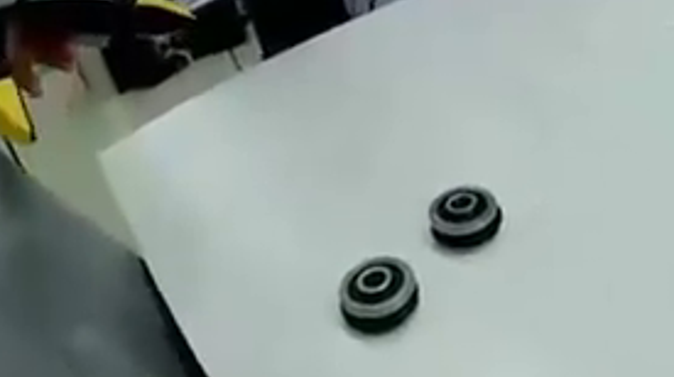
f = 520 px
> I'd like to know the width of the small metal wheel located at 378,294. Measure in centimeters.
A grasp on the small metal wheel located at 378,294 requires a jaw opening of about 4.3 cm.
